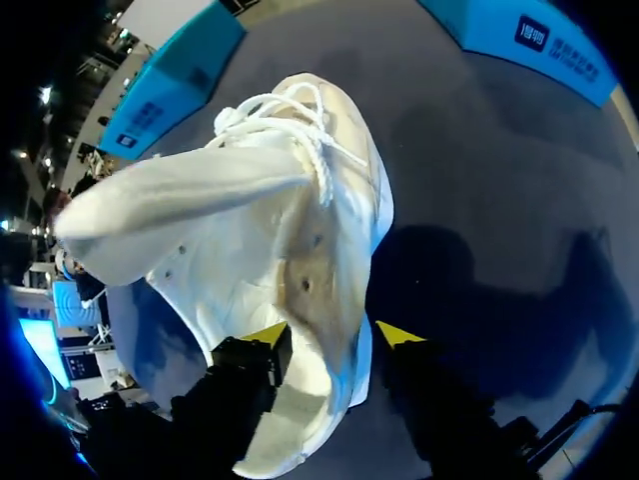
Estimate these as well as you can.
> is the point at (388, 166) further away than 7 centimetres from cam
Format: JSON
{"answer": true}
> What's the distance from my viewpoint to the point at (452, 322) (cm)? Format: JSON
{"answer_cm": 13.9}
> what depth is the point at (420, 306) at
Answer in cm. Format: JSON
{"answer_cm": 14.8}
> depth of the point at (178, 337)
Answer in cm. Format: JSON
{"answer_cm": 22.5}
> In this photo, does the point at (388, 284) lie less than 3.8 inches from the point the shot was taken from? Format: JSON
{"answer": false}
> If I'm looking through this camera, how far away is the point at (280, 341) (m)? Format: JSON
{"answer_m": 0.084}
